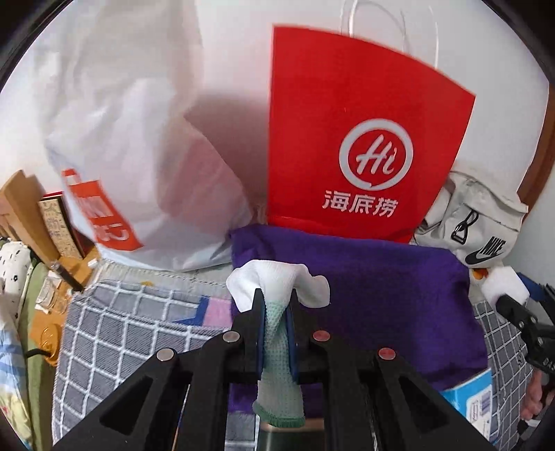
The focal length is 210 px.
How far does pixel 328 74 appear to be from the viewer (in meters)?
0.136

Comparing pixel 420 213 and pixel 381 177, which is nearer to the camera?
pixel 381 177

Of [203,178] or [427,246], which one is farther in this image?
[427,246]

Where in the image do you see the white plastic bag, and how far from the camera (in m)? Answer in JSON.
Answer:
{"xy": [139, 156], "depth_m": 0.118}

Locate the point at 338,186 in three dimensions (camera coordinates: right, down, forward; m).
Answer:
(0.072, -0.061, 0.225)

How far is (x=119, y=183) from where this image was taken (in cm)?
12.5

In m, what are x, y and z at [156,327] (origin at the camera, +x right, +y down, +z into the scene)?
(-0.140, 0.103, 0.211)

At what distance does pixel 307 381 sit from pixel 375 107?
0.211 metres

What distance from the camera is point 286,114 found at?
6.74 inches

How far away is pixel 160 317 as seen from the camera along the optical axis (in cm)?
21.9

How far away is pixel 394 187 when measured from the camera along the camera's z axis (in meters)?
0.217

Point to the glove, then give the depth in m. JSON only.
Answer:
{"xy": [278, 288], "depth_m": 0.110}

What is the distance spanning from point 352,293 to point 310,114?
215 mm

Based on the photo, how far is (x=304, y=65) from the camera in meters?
0.133

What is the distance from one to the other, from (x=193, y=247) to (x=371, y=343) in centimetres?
23.5

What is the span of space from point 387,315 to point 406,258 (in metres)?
0.096

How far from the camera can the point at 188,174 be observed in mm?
164

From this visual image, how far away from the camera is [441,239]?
27.5 centimetres

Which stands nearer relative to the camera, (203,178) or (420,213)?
(203,178)
